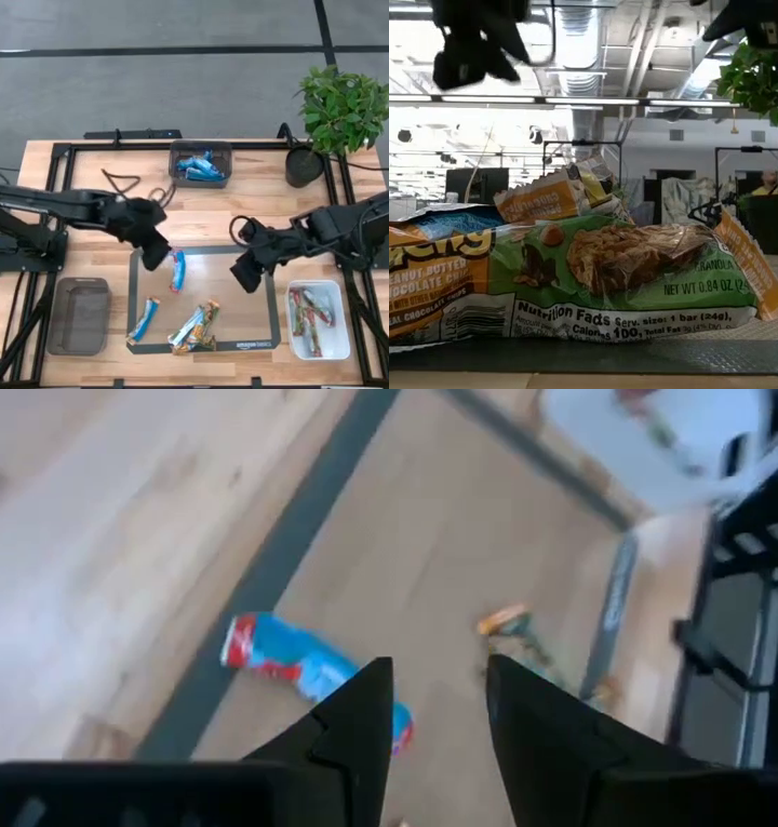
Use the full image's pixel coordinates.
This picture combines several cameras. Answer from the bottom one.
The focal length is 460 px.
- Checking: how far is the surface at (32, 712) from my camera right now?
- About 228 millimeters.
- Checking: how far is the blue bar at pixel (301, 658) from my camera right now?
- About 264 millimeters.
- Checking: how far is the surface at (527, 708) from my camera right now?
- About 78 millimeters.
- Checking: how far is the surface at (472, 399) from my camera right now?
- About 382 millimeters.
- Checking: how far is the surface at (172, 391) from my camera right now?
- About 283 millimeters.
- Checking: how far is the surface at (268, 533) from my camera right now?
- About 291 millimeters.
